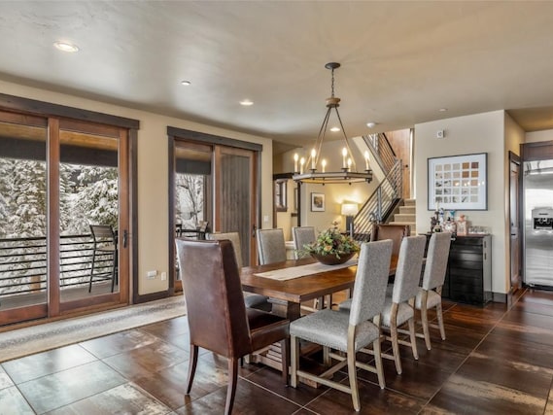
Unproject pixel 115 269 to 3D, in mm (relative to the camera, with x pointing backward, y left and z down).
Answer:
(-4674, 2083, 804)

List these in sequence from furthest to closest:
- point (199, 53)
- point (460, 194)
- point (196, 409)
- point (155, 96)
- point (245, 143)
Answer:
point (245, 143) → point (460, 194) → point (155, 96) → point (199, 53) → point (196, 409)

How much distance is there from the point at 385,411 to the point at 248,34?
2768 mm

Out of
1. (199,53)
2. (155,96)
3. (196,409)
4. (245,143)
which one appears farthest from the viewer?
(245,143)

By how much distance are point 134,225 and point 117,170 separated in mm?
751

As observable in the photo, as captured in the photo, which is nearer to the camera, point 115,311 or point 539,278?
point 115,311

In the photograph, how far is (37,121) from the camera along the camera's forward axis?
4034 mm

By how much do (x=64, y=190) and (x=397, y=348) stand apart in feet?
12.9

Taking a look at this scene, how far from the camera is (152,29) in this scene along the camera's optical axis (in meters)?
2.63

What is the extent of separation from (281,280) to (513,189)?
14.7 ft

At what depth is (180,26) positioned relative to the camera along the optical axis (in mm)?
2595

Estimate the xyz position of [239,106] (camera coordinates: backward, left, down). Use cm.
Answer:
(-462, 47, -130)

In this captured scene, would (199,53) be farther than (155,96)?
No

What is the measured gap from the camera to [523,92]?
157 inches

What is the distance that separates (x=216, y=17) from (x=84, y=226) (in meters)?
3.12

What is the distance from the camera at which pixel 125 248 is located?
4.72 m

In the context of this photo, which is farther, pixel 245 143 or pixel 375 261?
pixel 245 143

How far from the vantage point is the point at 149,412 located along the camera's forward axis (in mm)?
2252

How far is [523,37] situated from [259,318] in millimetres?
2947

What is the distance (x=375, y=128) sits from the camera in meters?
5.79

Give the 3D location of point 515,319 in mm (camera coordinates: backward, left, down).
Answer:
(-4004, -2729, 1275)

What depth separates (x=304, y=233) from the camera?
4274 millimetres

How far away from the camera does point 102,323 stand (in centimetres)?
400
